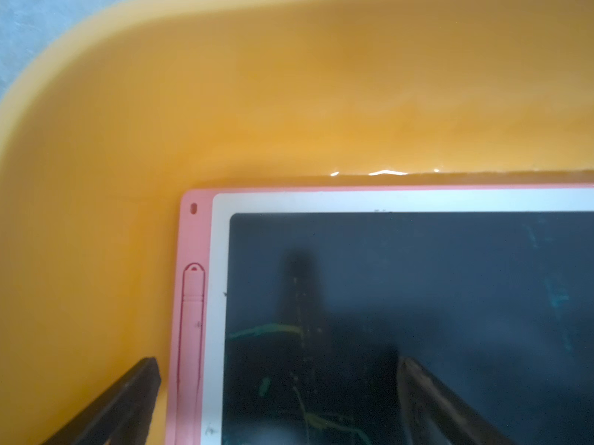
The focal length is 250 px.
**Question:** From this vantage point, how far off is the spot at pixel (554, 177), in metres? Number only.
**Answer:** 0.114

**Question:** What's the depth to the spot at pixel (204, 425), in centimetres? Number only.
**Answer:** 9.9

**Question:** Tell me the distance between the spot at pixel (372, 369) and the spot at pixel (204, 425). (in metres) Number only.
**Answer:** 0.073

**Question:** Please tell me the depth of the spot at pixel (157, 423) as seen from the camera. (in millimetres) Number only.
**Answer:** 99

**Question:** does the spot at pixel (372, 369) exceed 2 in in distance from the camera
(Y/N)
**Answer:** Y

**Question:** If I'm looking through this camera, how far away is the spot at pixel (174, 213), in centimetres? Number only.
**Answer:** 11.5

